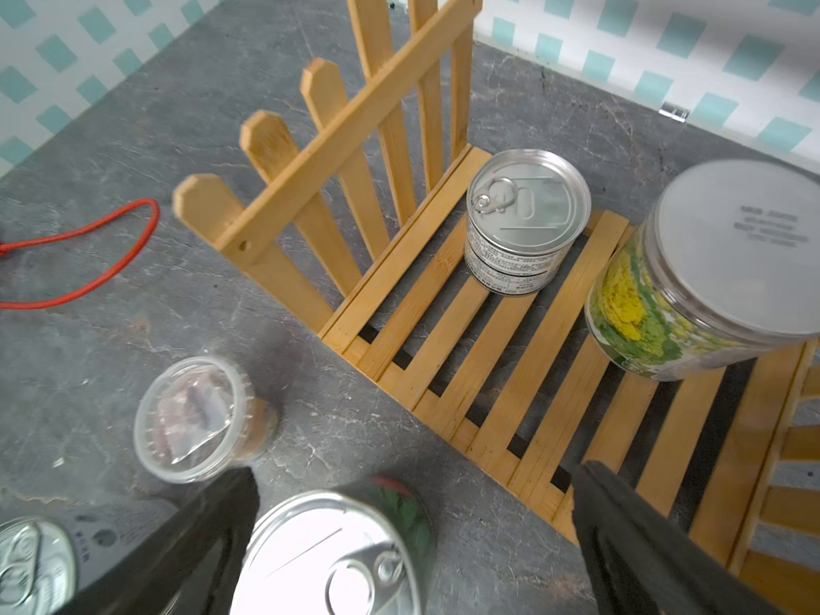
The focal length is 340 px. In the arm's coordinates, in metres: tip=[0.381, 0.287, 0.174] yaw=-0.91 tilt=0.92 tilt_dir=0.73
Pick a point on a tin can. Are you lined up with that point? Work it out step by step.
Tin can: at (528, 190)
Going straight down, the gripper lands at: (436, 485)
Error right in the image ~ 0.066 m
Error up in the image ~ 0.160 m
Image right, in the arm's axes = (cos(yaw), sin(yaw)) = (cos(-0.91), sin(-0.91)) = (0.614, -0.790)
Image up, in the arm's axes = (-sin(yaw), cos(yaw)) = (0.790, 0.614)
Move = error right * image right + error up * image up = 0.066 * (0.614, -0.790) + 0.160 * (0.790, 0.614) = (0.167, 0.046) m
New position = tip + move = (0.381, 0.287) + (0.167, 0.046) = (0.548, 0.333) m
Distance to move = sqrt(0.167**2 + 0.046**2) = 0.173 m
Lined up (within 0.02 m)? 0.173 >= 0.02, so no
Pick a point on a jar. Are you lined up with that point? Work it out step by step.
Jar: at (743, 270)
Going straight down, the gripper lands at: (436, 485)
Error right in the image ~ 0.141 m
Error up in the image ~ 0.080 m
Image right, in the arm's axes = (cos(yaw), sin(yaw)) = (cos(-0.91), sin(-0.91)) = (0.614, -0.790)
Image up, in the arm's axes = (-sin(yaw), cos(yaw)) = (0.790, 0.614)
Move = error right * image right + error up * image up = 0.141 * (0.614, -0.790) + 0.080 * (0.790, 0.614) = (0.150, -0.062) m
New position = tip + move = (0.381, 0.287) + (0.150, -0.062) = (0.531, 0.225) m
Distance to move = sqrt(0.150**2 + (-0.062)**2) = 0.162 m
Lined up (within 0.02 m)? 0.162 >= 0.02, so no
